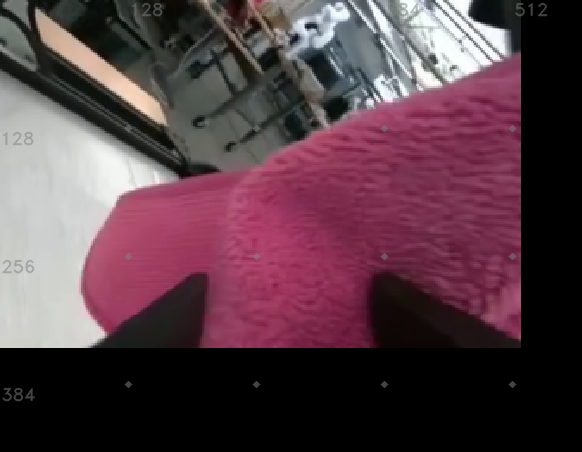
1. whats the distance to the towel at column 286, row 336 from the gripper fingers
approximately 14 mm
